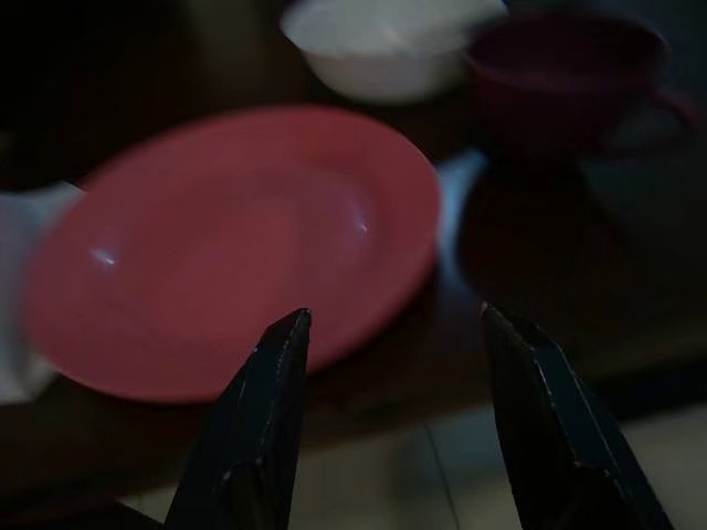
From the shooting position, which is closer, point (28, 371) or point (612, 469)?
point (612, 469)

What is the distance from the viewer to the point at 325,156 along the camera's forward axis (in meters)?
0.276

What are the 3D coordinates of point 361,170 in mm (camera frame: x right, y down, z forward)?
(2, -54, 261)

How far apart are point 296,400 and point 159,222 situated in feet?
0.684

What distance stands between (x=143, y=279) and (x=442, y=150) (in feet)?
0.632

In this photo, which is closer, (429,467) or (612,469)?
(612,469)

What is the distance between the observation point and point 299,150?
0.283 metres

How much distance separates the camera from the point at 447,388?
0.180 m

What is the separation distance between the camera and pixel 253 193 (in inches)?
10.63

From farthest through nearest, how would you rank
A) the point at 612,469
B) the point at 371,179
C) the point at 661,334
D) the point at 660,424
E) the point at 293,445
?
1. the point at 660,424
2. the point at 371,179
3. the point at 661,334
4. the point at 293,445
5. the point at 612,469

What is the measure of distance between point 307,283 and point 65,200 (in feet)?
0.603

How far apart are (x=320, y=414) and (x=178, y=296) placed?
0.103 m

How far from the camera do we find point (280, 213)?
0.846ft

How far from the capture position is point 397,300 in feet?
0.625

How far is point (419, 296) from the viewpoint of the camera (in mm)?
214

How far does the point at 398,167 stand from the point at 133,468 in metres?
0.189

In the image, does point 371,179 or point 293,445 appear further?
point 371,179

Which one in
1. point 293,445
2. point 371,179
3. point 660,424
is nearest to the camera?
point 293,445

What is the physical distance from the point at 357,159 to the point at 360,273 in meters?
0.082

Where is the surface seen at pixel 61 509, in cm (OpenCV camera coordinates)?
(-12.0, 10.0, 17.9)

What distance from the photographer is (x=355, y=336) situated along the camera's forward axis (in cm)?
17.9

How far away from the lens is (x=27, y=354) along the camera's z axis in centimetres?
20.7

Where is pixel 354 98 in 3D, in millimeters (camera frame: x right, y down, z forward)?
(-4, -121, 331)
